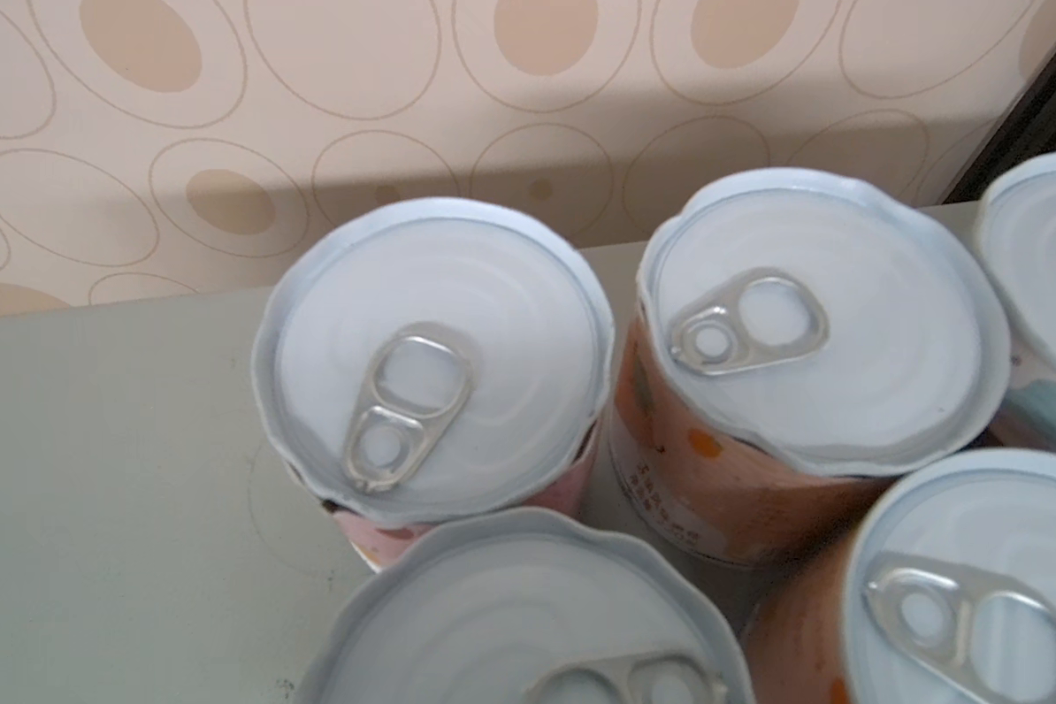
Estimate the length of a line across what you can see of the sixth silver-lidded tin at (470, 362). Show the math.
Physical size ≈ 7.3 cm
Edge pixels: (263, 419), (613, 323)
Size in pixels = √((613 - 263)² + (419 - 323)²) = 363 px
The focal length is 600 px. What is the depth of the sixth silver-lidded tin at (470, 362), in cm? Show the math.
Depth = focal length × physical size / size in pixels = 600 × 7.3 / 363 = 12.1 cm
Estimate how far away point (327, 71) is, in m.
0.35
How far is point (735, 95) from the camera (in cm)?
37.3
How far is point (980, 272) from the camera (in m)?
0.13
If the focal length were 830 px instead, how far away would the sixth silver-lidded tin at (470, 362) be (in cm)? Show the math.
Depth = focal length × physical size / size in pixels = 830 × 7.3 / 363 = 16.7 cm
